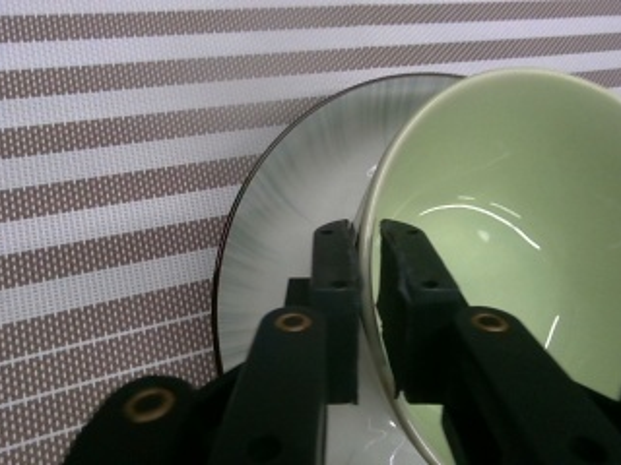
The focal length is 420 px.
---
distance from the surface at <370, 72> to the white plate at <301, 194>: 3.0 inches.
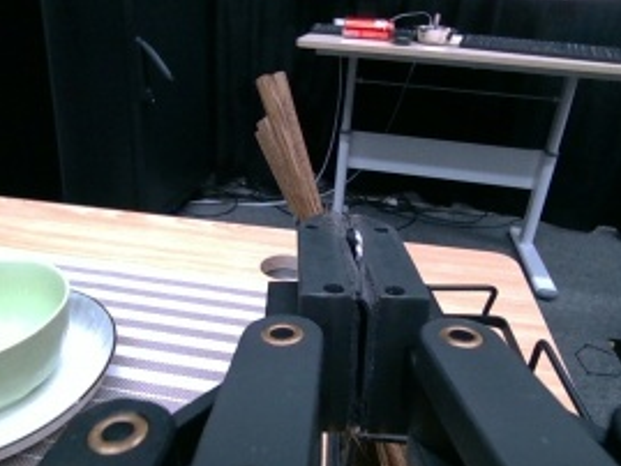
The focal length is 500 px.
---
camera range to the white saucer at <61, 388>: 13.5 inches.
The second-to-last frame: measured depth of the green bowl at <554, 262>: 6.6 inches.
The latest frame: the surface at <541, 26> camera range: 71.1 inches.
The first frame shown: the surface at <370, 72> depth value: 7.6 inches.
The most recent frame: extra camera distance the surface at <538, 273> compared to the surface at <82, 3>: 12.7 inches.
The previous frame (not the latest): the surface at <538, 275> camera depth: 6.7 inches.
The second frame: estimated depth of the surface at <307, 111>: 83.1 inches.
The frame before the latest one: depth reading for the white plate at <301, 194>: 6.2 inches.
